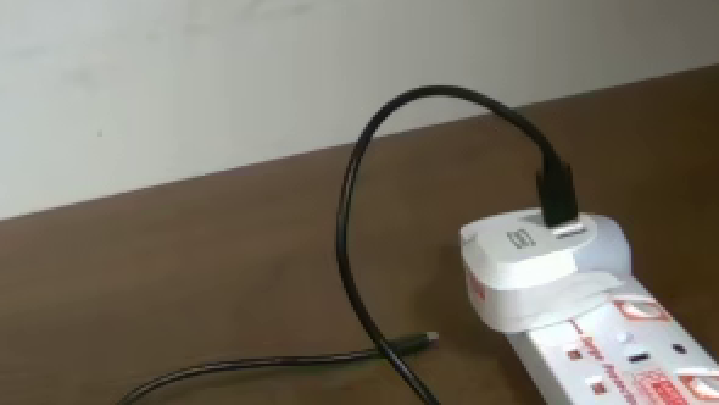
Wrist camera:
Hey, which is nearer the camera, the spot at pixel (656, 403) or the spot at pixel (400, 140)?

The spot at pixel (656, 403) is the nearer one.

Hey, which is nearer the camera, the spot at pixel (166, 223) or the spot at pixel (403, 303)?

The spot at pixel (403, 303) is the nearer one.

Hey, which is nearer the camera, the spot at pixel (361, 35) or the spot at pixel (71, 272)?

The spot at pixel (71, 272) is the nearer one.

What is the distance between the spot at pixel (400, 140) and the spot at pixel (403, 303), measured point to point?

Approximately 22.4 centimeters.

